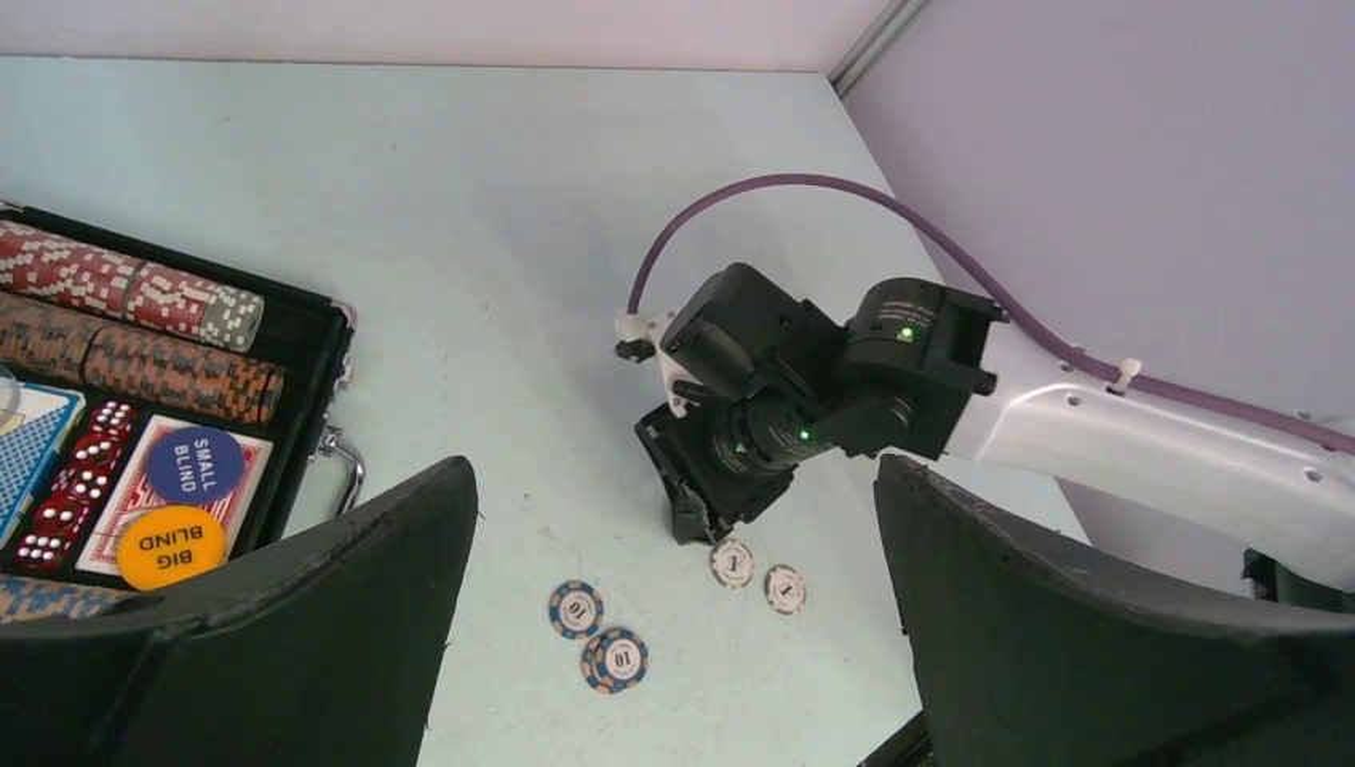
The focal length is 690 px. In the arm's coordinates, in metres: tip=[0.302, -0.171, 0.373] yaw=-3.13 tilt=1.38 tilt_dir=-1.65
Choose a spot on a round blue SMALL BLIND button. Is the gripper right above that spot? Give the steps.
Round blue SMALL BLIND button: pixel (195, 468)
Where the gripper would land: (425, 648)
Gap right in the picture ≈ -0.147 m
Gap up in the picture ≈ 0.086 m
Picture right, in the arm's axes = (cos(yaw), sin(yaw)) = (cos(-3.13), sin(-3.13)) = (-1.000, -0.012)
Picture up, in the arm's axes = (-sin(yaw), cos(yaw)) = (0.012, -1.000)
Move = gap right × picture right + gap up × picture up = -0.147 × (-1.000, -0.012) + 0.086 × (0.012, -1.000) = (0.148, -0.084) m
New position = tip + move = (0.302, -0.171) + (0.148, -0.084) = (0.450, -0.255) m
Length of the move = √(0.148² + (-0.084)²) = 0.170 m
Lined up (within 0.02 m)? 0.170 ≥ 0.02, so no
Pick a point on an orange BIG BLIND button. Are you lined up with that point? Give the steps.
Orange BIG BLIND button: pixel (171, 545)
Where the gripper would land: (425, 648)
Gap right in the picture ≈ -0.147 m
Gap up in the picture ≈ 0.042 m
Picture right, in the arm's axes = (cos(yaw), sin(yaw)) = (cos(-3.13), sin(-3.13)) = (-1.000, -0.012)
Picture up, in the arm's axes = (-sin(yaw), cos(yaw)) = (0.012, -1.000)
Move = gap right × picture right + gap up × picture up = -0.147 × (-1.000, -0.012) + 0.042 × (0.012, -1.000) = (0.148, -0.040) m
New position = tip + move = (0.302, -0.171) + (0.148, -0.040) = (0.450, -0.211) m
Length of the move = √(0.148² + (-0.040)²) = 0.153 m
Lined up (within 0.02 m)? 0.153 ≥ 0.02, so no
